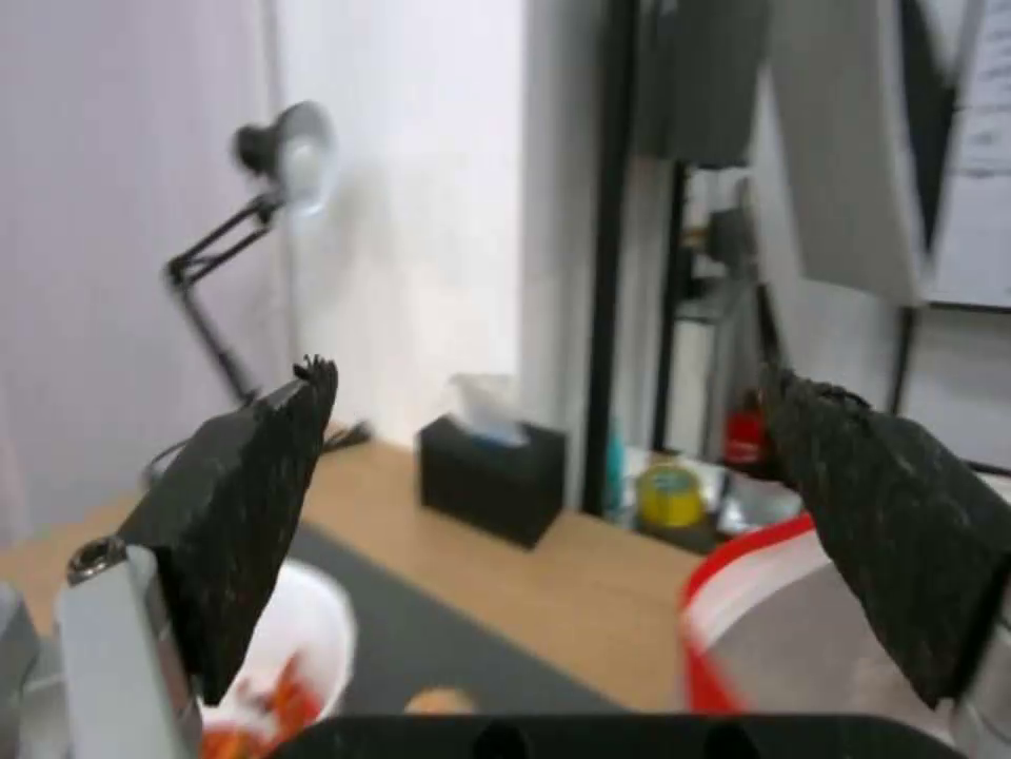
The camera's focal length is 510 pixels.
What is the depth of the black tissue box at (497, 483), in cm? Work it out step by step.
True span ~ 21.8 cm
Edge pixels: (420, 476), (563, 489)
Span in pixels = sqrt((563 - 420)**2 + (489 - 476)**2) = 144 px
Depth = focal length * true span / span in pixels = 510 * 21.8 / 144 = 77.2 cm
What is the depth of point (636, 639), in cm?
57.9
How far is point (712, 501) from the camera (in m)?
1.246
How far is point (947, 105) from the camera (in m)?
1.420
